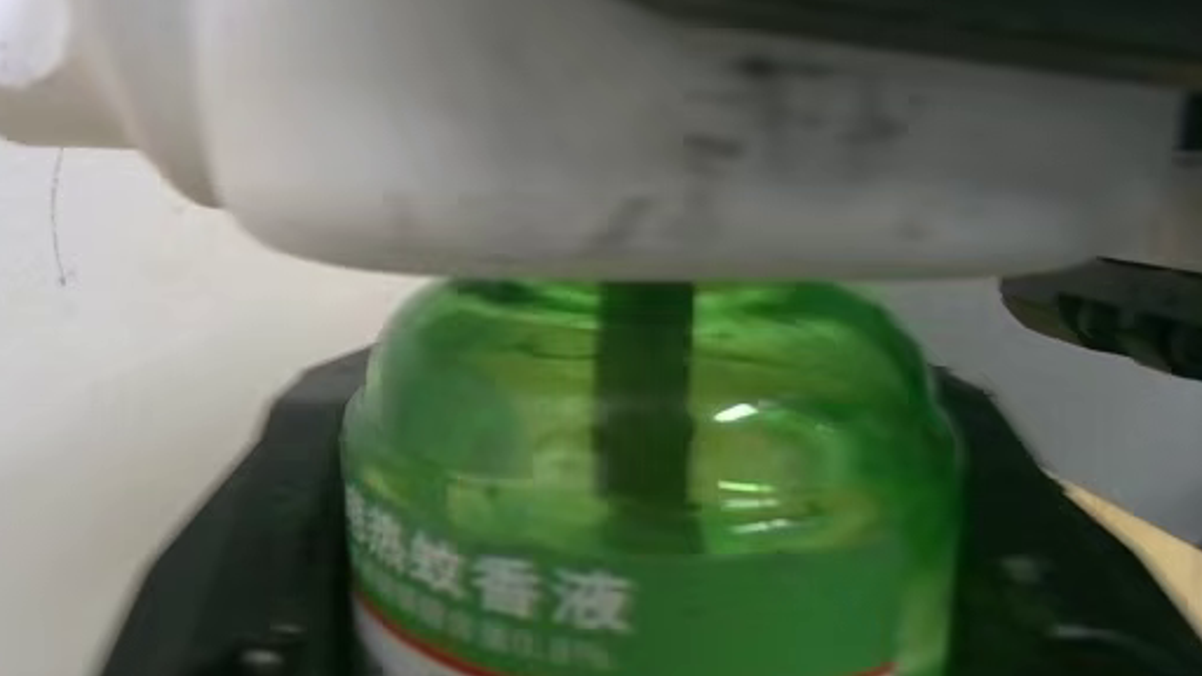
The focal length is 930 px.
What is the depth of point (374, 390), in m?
0.07
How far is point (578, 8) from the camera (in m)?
0.05
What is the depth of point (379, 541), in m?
0.06
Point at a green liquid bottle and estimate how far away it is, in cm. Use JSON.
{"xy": [656, 630], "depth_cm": 5.4}
